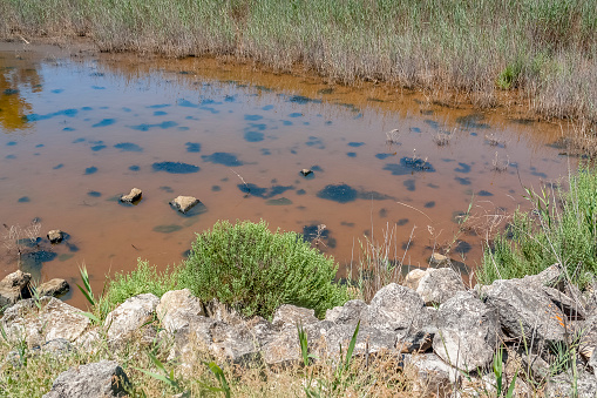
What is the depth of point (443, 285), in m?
3.109
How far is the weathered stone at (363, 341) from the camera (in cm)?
238.4
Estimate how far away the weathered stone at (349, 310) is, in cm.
277.3
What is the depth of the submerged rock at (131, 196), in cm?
533.2
